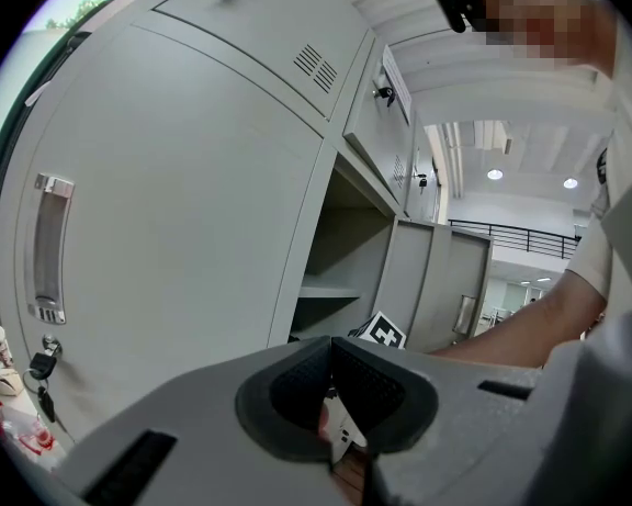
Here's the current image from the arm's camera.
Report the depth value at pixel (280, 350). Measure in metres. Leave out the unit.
0.084

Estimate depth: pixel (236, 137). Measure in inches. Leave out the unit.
5.0

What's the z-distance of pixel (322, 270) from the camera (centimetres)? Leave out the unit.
54.5

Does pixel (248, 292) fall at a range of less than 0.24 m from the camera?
yes

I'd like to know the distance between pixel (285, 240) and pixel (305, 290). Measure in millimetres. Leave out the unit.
126

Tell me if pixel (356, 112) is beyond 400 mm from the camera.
no

